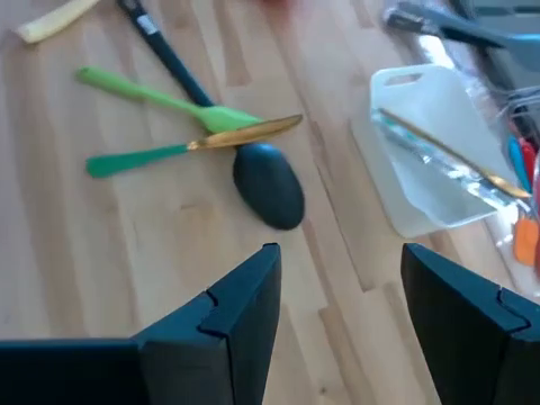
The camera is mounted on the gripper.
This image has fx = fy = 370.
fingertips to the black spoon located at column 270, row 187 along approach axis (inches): 11
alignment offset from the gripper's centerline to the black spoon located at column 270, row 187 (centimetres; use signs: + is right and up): [-6, -7]
